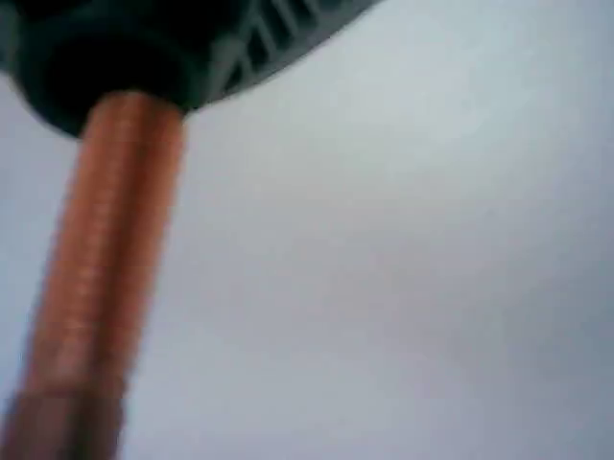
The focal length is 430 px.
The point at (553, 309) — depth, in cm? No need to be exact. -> About 21 cm from the camera.
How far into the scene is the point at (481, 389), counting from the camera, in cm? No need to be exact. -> About 19 cm.
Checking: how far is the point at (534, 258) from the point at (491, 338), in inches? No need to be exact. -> Roughly 2 in in a straight line.
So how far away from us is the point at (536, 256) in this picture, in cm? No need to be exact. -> Maybe 23 cm.
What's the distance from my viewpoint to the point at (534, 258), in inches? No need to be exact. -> The depth is 9 in.
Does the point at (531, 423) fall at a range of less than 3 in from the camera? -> Nope.
